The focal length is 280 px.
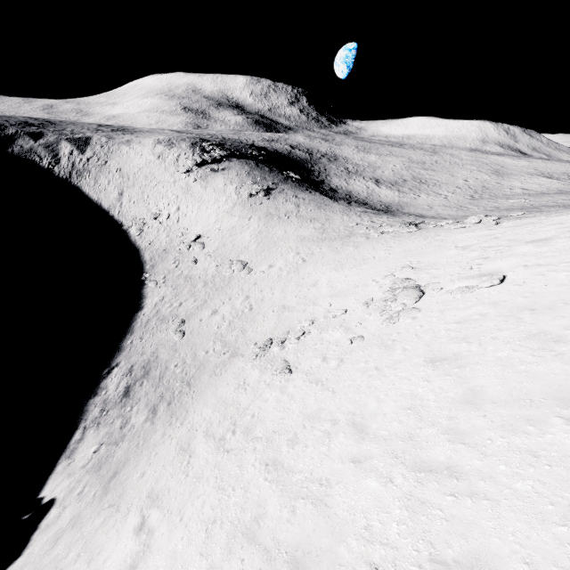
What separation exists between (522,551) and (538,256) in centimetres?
1217

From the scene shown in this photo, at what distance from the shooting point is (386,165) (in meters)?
77.2

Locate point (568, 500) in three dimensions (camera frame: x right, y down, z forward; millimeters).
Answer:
(4724, 3582, 4746)

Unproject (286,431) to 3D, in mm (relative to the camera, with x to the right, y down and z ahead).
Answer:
(51, 5586, 10867)

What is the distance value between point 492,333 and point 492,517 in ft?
19.5

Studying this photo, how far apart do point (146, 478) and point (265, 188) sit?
4285 centimetres

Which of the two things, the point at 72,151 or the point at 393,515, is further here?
the point at 72,151

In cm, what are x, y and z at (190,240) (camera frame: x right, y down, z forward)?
(-1332, -632, 4003)

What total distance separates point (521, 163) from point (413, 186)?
35.1 m

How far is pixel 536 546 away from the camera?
4434 millimetres

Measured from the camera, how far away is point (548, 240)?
13328 millimetres

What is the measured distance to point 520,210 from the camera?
37.3 meters

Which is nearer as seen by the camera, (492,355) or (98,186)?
(492,355)

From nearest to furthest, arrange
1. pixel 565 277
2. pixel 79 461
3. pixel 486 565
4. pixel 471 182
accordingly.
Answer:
pixel 486 565, pixel 565 277, pixel 79 461, pixel 471 182

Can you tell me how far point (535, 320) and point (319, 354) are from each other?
890cm

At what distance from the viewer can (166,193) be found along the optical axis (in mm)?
46281

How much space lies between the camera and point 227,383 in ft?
53.9

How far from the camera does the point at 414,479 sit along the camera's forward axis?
654 cm

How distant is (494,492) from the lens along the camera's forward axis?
17.8 ft

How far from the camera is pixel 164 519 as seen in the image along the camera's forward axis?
370 inches

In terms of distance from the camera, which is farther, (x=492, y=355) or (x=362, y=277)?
(x=362, y=277)

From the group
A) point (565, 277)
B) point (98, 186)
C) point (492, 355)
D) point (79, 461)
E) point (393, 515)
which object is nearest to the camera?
point (393, 515)

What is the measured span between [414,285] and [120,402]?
19104mm
